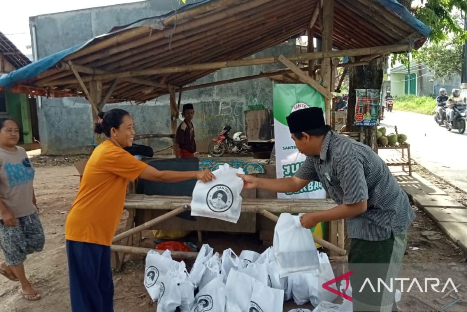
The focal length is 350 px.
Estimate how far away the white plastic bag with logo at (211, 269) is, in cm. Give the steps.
Edges: (217, 253), (199, 290)
Physical size: about 39.2 cm
Apparent size = sqrt((217 - 199)^2 + (290 - 253)^2) = 41 px
Depth = focal length * physical size / apparent size = 350 * 39.2 / 41 = 334.6 cm
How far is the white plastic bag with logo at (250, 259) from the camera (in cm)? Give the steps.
Edges: (239, 256), (259, 256)
Physical size: about 21.1 cm
Apparent size = 259 - 239 = 20 px
Depth = focal length * physical size / apparent size = 350 * 21.1 / 20 = 369.3 cm
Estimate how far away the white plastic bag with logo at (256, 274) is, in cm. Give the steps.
Edges: (239, 269), (268, 284)
Physical size: about 29.5 cm
Apparent size = sqrt((268 - 239)^2 + (284 - 269)^2) = 33 px
Depth = focal length * physical size / apparent size = 350 * 29.5 / 33 = 312.9 cm
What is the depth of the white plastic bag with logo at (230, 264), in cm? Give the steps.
Edges: (226, 249), (225, 282)
Physical size: about 32.5 cm
Apparent size = sqrt((226 - 225)^2 + (282 - 249)^2) = 33 px
Depth = focal length * physical size / apparent size = 350 * 32.5 / 33 = 344.7 cm
